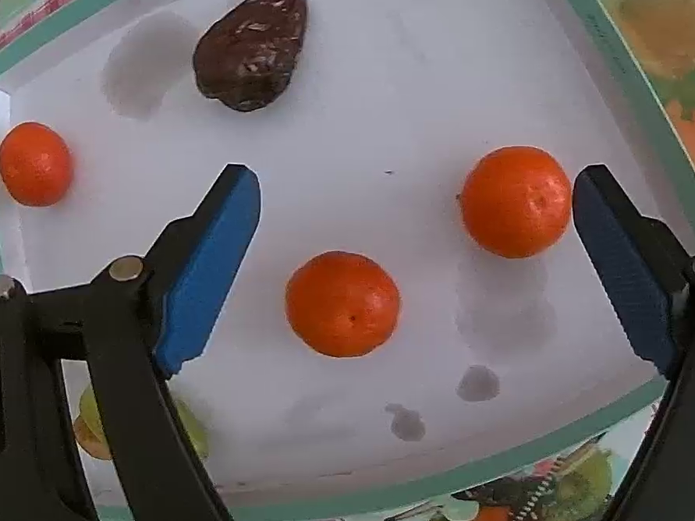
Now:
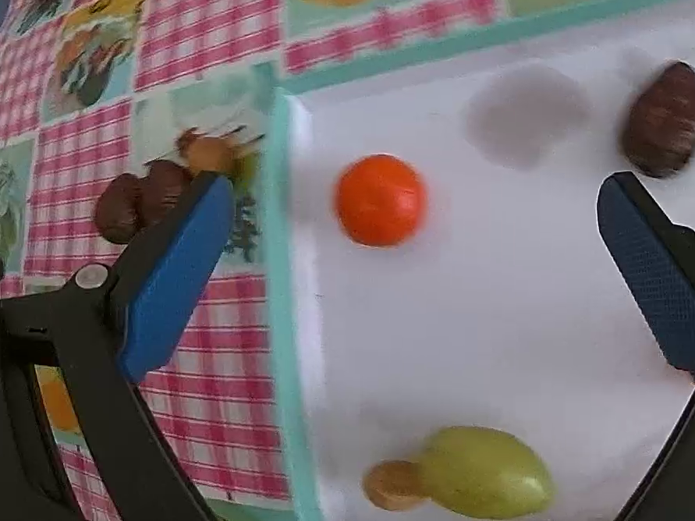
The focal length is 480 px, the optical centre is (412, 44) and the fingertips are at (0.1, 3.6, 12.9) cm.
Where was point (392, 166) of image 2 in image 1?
[33, 131]
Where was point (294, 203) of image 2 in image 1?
out of view
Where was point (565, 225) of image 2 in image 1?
[176, 168]
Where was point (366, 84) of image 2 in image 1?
[32, 61]
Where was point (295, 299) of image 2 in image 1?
[2, 268]
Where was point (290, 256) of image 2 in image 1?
out of view
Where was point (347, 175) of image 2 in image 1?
[2, 146]
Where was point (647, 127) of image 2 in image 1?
[202, 60]
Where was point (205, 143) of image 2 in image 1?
out of view
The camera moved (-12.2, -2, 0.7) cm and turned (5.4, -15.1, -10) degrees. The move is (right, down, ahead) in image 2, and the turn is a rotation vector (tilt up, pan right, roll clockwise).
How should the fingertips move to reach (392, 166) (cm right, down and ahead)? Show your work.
In image 1: (33, 131)
Lens distortion: too large to triangulate
Estimated depth ≈ 19.1 cm
Right of the camera = (x - centre x) × depth / focal length = (392 - 412) × 19.1 / 480 = -0.8 cm
Down from the camera = (y - centre y) × depth / focal length = (166 - 44) × 19.1 / 480 = 4.9 cm
Offset = (right, down, depth) - fingertips = (-0.8, 4.9, 19.1) - (0.1, 3.6, 12.9) = (-0.9, 1.3, 6.2) cm
Between the fingers? no
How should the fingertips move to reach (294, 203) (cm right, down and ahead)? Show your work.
In image 1: out of view, so can't triangulate
Estimated depth ≈ 21.5 cm
Right of the camera ≈ -5.6 cm
Down from the camera ≈ 7.6 cm
Offset = (right, down, depth) - fingertips = (-5.6, 7.6, 21.5) - (0.1, 3.6, 12.9) = (-5.7, 4.0, 8.6) cm
Between the fingers? no
